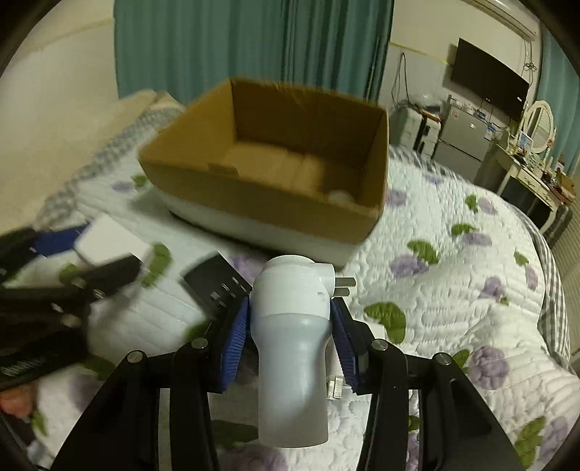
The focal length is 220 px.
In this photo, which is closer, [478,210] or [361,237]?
[361,237]

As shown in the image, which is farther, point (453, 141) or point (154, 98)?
point (453, 141)

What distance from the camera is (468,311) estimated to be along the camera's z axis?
0.160 metres

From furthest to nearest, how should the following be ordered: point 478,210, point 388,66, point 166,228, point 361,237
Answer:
1. point 388,66
2. point 478,210
3. point 166,228
4. point 361,237

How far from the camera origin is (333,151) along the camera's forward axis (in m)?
0.306

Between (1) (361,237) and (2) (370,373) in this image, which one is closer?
(2) (370,373)

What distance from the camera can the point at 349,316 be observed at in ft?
0.323

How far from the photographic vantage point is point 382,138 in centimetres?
20.6

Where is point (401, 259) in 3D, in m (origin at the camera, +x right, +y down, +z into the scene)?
(0.131, 0.018, 0.237)

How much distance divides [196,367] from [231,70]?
5.449 feet

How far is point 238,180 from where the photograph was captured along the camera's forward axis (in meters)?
0.151

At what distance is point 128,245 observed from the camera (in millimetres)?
120

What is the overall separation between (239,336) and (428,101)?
1.769m

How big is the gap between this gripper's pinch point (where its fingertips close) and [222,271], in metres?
0.079

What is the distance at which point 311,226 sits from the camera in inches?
6.68

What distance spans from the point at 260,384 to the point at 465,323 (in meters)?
0.197

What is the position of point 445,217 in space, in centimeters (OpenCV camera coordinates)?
(23.2, -3.9, 27.3)

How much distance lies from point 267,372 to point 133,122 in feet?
2.263

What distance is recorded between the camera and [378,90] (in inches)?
58.39

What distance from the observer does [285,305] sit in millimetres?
100

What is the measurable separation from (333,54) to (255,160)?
197.2 centimetres

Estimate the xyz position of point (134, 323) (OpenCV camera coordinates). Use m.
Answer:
(-0.134, 0.069, 0.151)

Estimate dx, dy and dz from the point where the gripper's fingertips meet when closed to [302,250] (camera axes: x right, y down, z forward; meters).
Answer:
(0.011, -0.030, 0.074)

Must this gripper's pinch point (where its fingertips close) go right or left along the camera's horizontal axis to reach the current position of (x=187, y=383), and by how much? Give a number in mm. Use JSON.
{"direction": "left", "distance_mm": 33}

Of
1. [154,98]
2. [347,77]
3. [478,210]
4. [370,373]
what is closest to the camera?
[370,373]

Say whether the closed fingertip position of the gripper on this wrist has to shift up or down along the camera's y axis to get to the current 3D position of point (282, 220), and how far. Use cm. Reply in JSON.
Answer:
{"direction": "up", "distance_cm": 5.4}

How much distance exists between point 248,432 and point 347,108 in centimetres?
34.8
